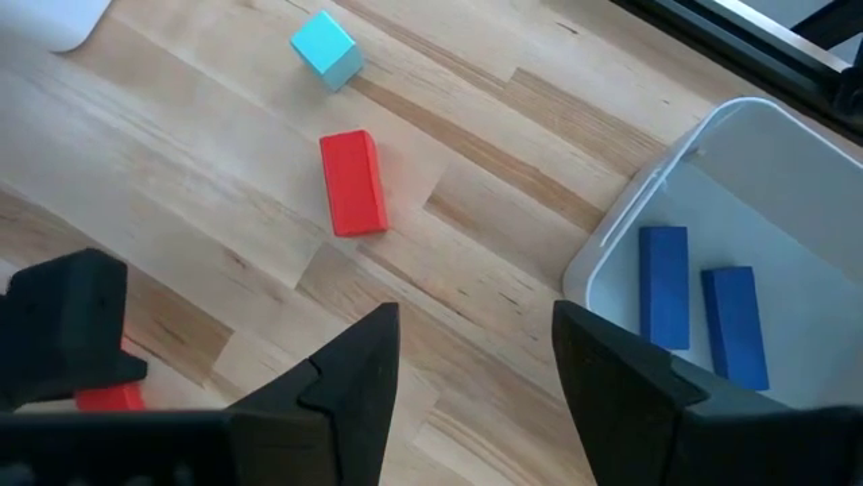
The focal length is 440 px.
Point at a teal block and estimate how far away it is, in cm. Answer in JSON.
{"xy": [321, 42], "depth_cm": 26.5}
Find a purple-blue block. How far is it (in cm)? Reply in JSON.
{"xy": [726, 282], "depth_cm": 27.1}
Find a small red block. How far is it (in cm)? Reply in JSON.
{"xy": [117, 398], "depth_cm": 27.3}
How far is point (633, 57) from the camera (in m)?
0.293
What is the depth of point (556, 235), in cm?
28.9
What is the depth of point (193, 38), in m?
0.298
